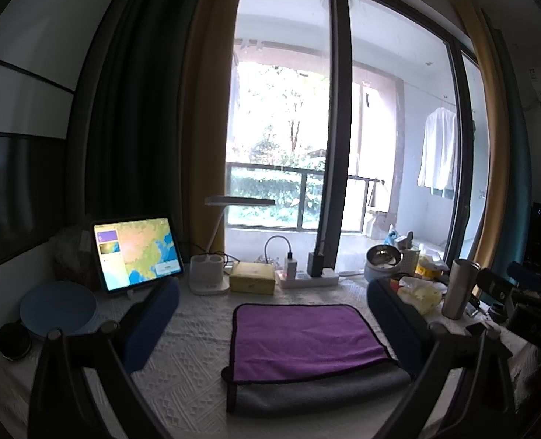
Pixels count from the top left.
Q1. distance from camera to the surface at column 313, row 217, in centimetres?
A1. about 85.2 centimetres

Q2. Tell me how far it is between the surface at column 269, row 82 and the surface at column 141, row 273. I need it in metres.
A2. about 0.731 metres

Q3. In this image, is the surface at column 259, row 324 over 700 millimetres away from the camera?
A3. no

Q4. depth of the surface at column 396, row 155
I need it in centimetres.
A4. about 85.8 centimetres

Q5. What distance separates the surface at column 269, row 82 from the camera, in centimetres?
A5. about 69.7 centimetres

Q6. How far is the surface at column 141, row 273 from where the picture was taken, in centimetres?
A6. about 49.0 centimetres

